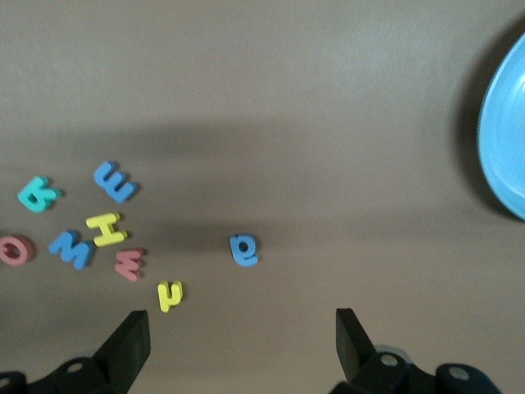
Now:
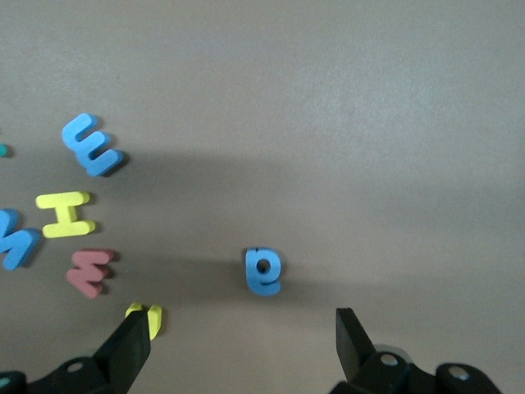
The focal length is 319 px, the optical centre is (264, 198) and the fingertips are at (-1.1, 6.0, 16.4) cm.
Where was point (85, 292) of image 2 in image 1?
[129, 278]
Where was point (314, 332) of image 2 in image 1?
[287, 286]
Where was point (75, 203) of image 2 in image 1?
[111, 222]
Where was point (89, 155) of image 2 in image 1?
[114, 188]
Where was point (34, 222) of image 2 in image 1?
[88, 236]
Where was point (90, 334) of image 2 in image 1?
[138, 304]
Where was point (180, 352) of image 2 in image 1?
[198, 310]
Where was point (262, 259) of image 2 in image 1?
[242, 242]
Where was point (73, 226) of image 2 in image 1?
[113, 236]
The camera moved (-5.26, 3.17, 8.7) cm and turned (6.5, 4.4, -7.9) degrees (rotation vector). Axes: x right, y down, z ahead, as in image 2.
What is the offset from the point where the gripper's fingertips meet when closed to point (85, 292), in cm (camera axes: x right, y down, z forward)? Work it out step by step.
Same point in image 1: (129, 278)
Lens distortion: small
With the camera's turn undone = (129, 278) rotated by (-6.5, -4.4, 7.9) degrees = (81, 299)
Disparity in y = 299 - 292 = 7 px, too small to triangulate
Depth by eye ≈ 22.1 cm
Right of the camera = (x - centre x) × depth / focal length = (85 - 264) × 22.1 / 319 = -12.4 cm
Down from the camera = (y - centre y) × depth / focal length = (292 - 198) × 22.1 / 319 = 6.5 cm
From the fingertips = (right, down, depth) - fingertips = (-12.4, 6.5, 22.1) - (-1.1, 6.0, 16.4) = (-11.3, 0.5, 5.7) cm
Is that point where the fingertips would close? no
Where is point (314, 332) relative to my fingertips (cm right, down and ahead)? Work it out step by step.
Same point in image 1: (287, 286)
Lens distortion: small
With the camera's turn undone = (287, 286) rotated by (-6.5, -4.4, 7.9) degrees = (248, 327)
Disparity in x = 248 - 314 = -66 px
Pixels from centre = 248 - 264 = -16 px
Depth = (focal length × move right - pixels from centre × move ahead) / disparity = (319 × (-5.26) - (-16) × 8.7) / (-66) = (-1677.94 - (-139.2)) / (-66) = -1538.74 / (-66) = 23.3 cm
Right of the camera = (x - centre x) × depth / focal length = (314 - 264) × 23.3 / 319 = 3.7 cm
Down from the camera = (y - centre y) × depth / focal length = (332 - 198) × 23.3 / 319 = 9.8 cm
From the fingertips = (right, down, depth) - fingertips = (3.7, 9.8, 23.3) - (-1.1, 6.0, 16.4) = (4.8, 3.8, 6.9) cm
Is that point where the fingertips would close? no
